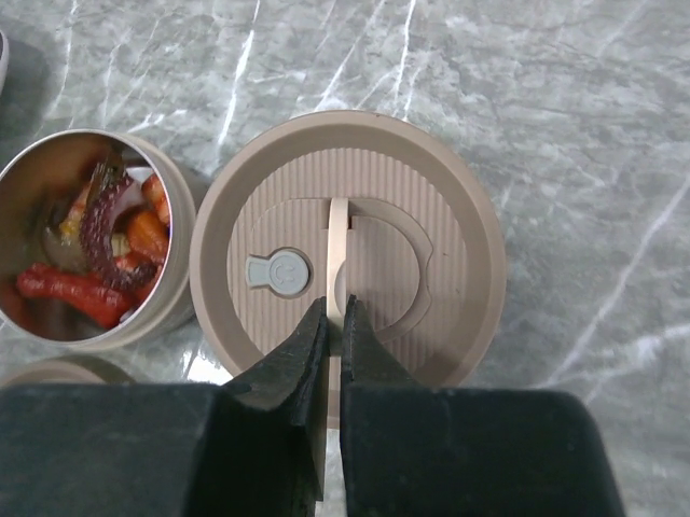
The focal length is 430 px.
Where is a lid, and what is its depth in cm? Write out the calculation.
Position in the image: (343, 204)
Edge pixels: (193, 236), (504, 255)
Apparent size = sqrt((504 - 193)^2 + (255 - 236)^2) = 312 px
True size: about 11.1 cm
Depth = focal length * true size / apparent size = 430 * 11.1 / 312 = 15.3 cm
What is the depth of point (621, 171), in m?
0.23
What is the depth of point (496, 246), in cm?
14.3
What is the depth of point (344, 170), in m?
0.15
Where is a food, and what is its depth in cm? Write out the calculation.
Position in the image: (106, 245)
Edge pixels: (74, 307), (132, 178)
Apparent size = sqrt((132 - 74)^2 + (307 - 178)^2) = 141 px
True size: about 7.6 cm
Depth = focal length * true size / apparent size = 430 * 7.6 / 141 = 23.2 cm
